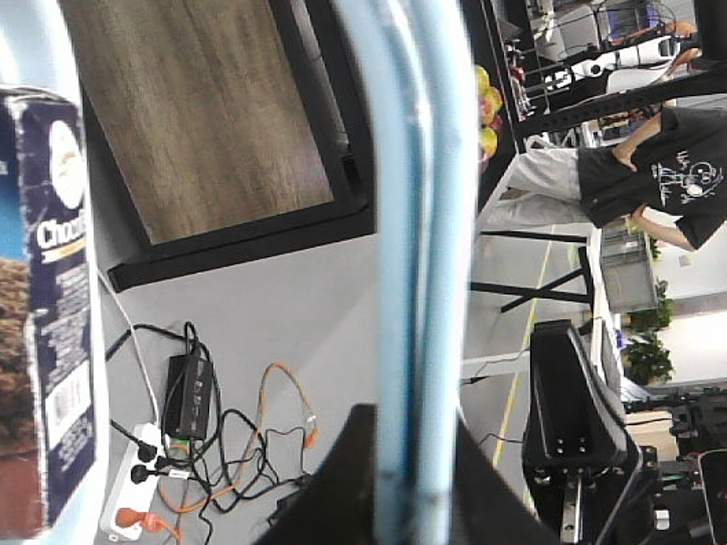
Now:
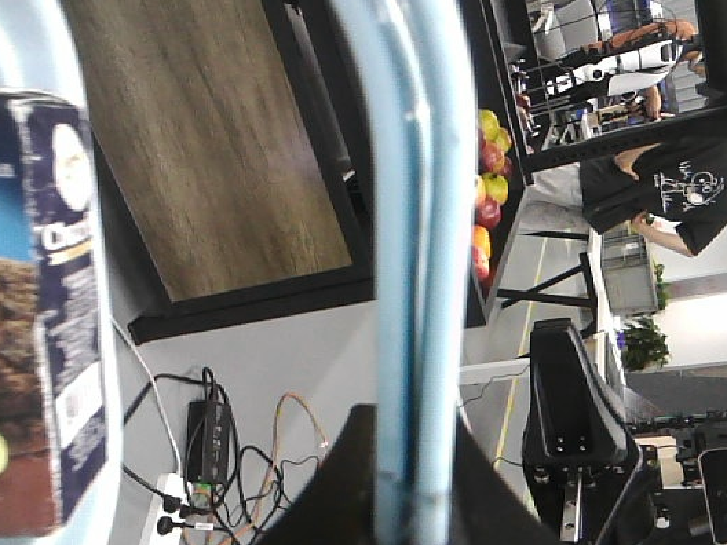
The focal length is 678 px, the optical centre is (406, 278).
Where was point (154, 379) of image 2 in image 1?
[134, 328]
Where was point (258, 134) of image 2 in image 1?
[238, 61]
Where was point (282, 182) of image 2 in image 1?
[263, 112]
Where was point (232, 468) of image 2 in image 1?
[212, 427]
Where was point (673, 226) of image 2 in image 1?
[673, 220]
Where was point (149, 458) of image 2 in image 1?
[126, 407]
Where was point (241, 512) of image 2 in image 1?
[222, 473]
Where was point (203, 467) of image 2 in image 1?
[181, 420]
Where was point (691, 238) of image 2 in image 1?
[692, 232]
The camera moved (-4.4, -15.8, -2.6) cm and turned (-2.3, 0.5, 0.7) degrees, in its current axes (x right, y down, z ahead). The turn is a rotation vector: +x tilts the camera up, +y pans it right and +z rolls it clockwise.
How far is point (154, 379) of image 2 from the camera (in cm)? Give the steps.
Match in image 1: (134, 328)
Lens distortion: small
Without the rotation = (134, 328) rotated by (2.3, -0.5, -0.7) degrees = (128, 304)
Parallax in y = 304 - 379 = -75 px
Pixels from centre = 304 - 278 = 26 px
Depth = (focal length · move down - pixels from centre · move ahead) / parallax = (678 · (-15.8) - 26 · (-2.6)) / (-75) = (-10712.4 - (-67.6)) / (-75) = -10644.8 / (-75) = 141.9 cm
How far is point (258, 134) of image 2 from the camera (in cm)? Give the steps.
Match in image 1: (238, 61)
Lens distortion: small
Without the rotation = (238, 61) rotated by (2.3, -0.5, -0.7) degrees = (226, 32)
Parallax in y = 32 - 134 = -102 px
Pixels from centre = 32 - 278 = -246 px
Depth = (focal length · move down - pixels from centre · move ahead) / parallax = (678 · (-15.8) - (-246) · (-2.6)) / (-102) = (-10712.4 - 639.6) / (-102) = -11352 / (-102) = 111.3 cm
